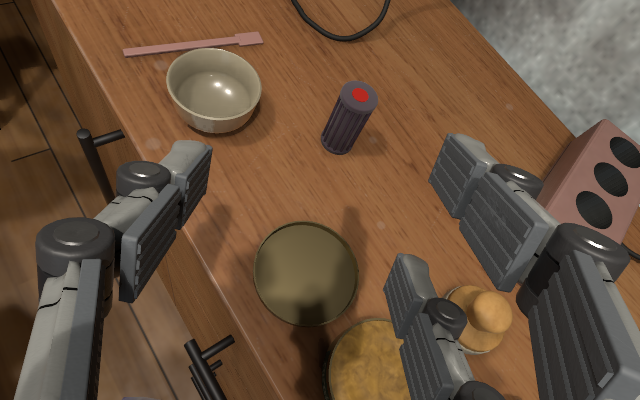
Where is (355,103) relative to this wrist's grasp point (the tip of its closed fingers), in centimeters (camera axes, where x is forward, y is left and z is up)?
(18.1, -3.1, 8.2)

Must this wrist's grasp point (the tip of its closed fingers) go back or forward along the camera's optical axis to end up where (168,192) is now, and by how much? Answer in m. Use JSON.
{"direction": "back", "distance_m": 0.032}

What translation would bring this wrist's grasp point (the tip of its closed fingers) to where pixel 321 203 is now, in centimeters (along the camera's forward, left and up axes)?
(20.9, -0.4, 0.2)

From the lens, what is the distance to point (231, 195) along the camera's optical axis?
0.338 metres

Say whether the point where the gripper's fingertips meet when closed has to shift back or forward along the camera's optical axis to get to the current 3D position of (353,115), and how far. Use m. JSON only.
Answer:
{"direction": "forward", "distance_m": 0.186}

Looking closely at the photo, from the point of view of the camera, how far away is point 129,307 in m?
1.013

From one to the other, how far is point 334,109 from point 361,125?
0.027 meters

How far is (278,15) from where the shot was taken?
0.446 m

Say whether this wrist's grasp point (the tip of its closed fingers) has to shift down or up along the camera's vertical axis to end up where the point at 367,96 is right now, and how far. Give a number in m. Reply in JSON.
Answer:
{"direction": "up", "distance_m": 0.089}

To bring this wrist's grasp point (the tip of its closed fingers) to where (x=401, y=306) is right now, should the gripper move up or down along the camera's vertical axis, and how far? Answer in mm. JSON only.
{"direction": "down", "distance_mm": 35}

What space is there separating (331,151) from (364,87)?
0.223 feet

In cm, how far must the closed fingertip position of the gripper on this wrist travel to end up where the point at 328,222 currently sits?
20.3

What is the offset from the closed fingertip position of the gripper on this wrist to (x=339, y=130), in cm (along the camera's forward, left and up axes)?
(20.9, -1.9, 6.5)

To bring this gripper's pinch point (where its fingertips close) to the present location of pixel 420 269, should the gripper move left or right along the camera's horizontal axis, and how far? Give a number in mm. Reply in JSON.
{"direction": "right", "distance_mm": 43}

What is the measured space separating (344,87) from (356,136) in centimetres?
5.2

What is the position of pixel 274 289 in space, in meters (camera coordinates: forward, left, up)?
(0.311, 0.034, -0.068)

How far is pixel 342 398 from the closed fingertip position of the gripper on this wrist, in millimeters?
179

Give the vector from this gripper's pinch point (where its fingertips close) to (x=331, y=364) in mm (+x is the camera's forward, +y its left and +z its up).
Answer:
(132, -10, -106)

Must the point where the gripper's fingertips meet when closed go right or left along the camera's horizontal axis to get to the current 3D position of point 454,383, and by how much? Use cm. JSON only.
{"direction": "right", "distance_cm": 4.3}

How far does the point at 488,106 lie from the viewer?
0.468 m
